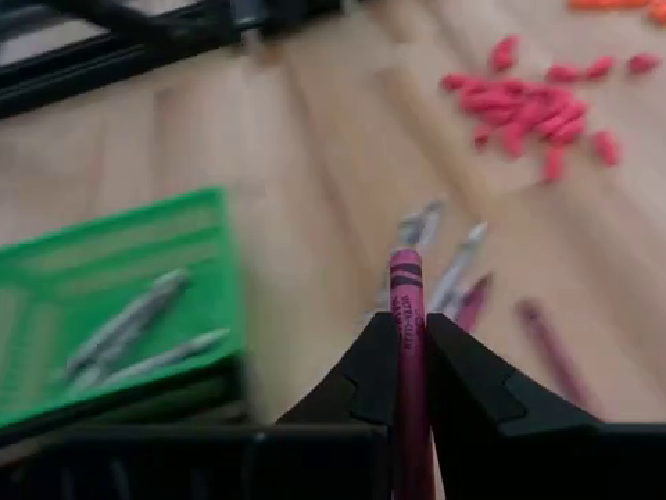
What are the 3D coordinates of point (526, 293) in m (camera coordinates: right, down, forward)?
(0.110, 0.025, 0.246)

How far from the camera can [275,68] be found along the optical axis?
0.440 meters

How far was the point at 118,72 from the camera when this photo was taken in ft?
1.594

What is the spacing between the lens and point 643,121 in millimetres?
298

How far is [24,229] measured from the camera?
38.1cm

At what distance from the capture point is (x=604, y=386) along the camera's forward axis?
209mm

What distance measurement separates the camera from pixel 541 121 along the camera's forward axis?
0.311 meters

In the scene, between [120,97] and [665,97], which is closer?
[665,97]

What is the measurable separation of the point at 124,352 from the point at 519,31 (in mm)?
404

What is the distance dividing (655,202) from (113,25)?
0.487 metres

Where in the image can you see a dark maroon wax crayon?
(404, 322)

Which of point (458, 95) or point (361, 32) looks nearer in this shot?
point (458, 95)

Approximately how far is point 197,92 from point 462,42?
25.3 centimetres

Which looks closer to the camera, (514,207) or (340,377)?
(340,377)

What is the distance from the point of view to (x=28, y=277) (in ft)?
0.963

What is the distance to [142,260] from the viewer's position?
301 millimetres

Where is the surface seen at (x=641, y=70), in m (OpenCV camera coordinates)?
(0.237, -0.138, 0.325)

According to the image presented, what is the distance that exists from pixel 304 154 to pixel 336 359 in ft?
0.570
